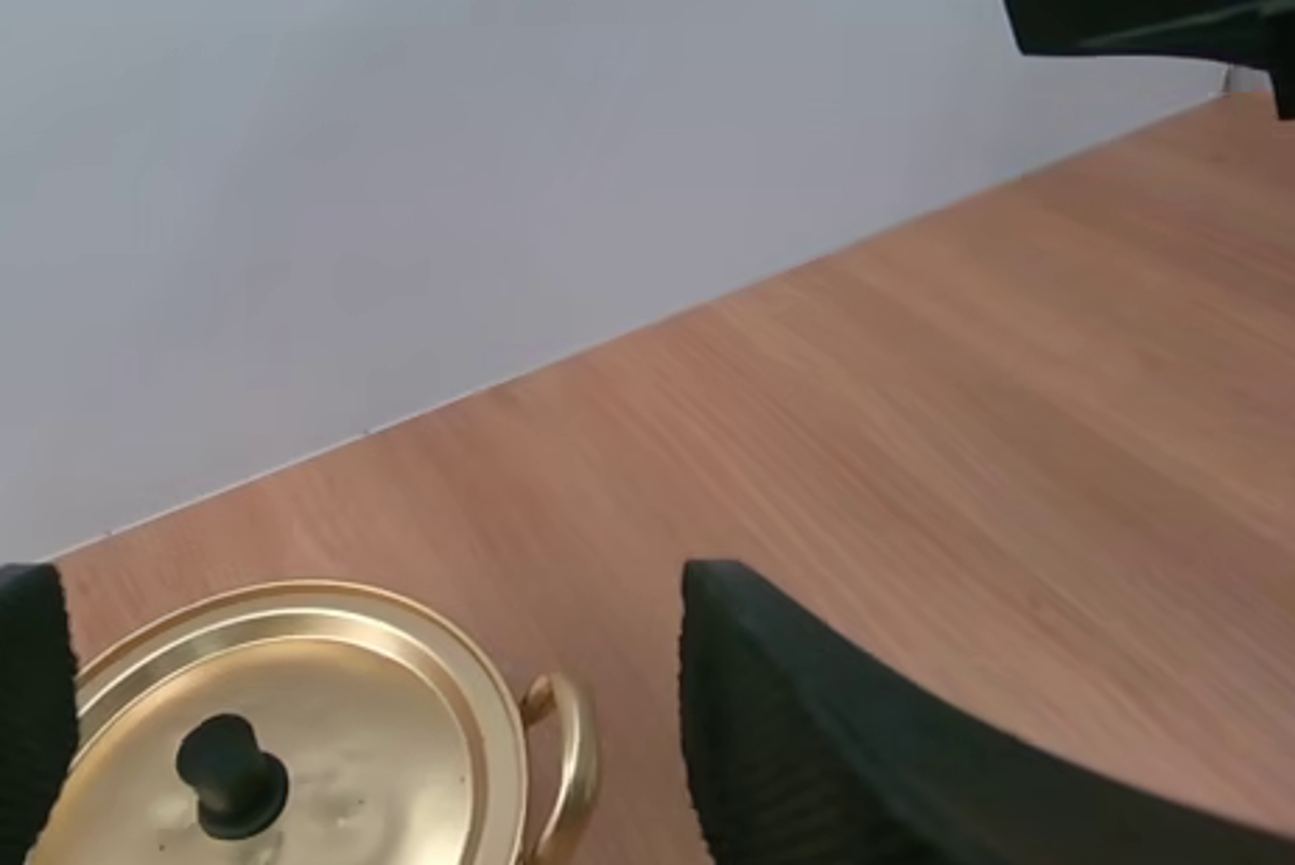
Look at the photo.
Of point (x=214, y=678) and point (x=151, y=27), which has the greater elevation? point (x=151, y=27)
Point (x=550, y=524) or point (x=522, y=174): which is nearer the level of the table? point (x=550, y=524)
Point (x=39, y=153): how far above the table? 0.192 m
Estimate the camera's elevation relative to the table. 0.348 m
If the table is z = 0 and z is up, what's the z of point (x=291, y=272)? 0.104 m
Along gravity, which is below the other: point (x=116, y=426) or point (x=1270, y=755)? point (x=1270, y=755)
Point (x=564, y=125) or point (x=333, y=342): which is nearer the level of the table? point (x=333, y=342)
